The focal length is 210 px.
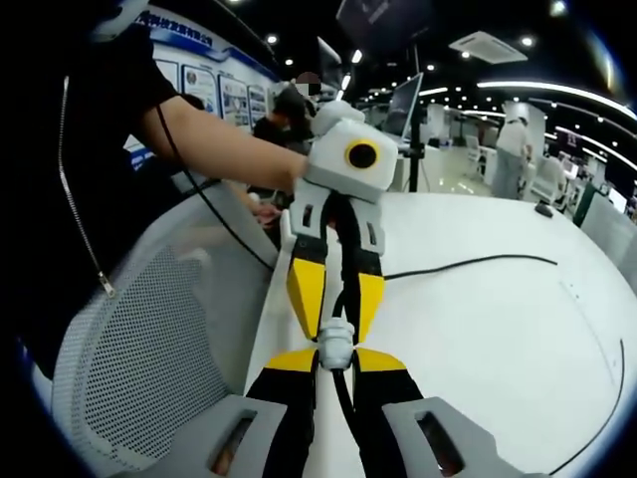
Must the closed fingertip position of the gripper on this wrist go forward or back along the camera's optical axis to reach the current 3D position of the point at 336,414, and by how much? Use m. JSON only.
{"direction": "forward", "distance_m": 0.026}

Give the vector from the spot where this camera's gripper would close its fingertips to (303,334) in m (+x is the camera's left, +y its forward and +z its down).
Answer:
(0.031, 0.111, 0.044)

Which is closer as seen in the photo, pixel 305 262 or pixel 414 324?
pixel 305 262

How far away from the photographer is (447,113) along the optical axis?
356.7 centimetres

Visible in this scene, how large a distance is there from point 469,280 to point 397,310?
0.473 ft

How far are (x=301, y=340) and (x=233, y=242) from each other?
168 millimetres

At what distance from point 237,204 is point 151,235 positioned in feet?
0.565

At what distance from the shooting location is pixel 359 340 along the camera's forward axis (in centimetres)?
12.1

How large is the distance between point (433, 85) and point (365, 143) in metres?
5.491

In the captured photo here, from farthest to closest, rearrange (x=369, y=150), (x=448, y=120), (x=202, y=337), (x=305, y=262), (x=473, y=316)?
(x=448, y=120) > (x=473, y=316) > (x=202, y=337) > (x=369, y=150) > (x=305, y=262)

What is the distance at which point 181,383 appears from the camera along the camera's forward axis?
134 millimetres

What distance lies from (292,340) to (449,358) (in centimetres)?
18.7

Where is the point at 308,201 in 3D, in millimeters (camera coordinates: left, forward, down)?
(14, 172, -36)

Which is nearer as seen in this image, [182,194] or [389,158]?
[389,158]

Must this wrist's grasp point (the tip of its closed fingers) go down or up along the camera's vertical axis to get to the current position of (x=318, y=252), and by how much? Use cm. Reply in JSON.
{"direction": "up", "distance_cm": 5.7}

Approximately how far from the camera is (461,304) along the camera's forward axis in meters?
0.246

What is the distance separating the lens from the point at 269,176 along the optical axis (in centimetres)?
26.9

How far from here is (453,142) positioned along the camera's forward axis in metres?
3.834

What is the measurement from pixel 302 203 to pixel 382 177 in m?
0.073

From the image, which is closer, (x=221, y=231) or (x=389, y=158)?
(x=389, y=158)

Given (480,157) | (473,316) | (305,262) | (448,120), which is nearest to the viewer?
(305,262)

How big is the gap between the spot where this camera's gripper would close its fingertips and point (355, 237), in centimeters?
8.3

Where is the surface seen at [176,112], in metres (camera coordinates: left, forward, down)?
(0.220, 0.205, -0.198)

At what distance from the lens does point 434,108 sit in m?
3.468

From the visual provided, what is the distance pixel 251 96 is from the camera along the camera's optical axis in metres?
2.964

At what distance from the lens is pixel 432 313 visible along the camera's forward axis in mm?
243

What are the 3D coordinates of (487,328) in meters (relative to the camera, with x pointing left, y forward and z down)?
(-0.216, 0.204, 0.110)
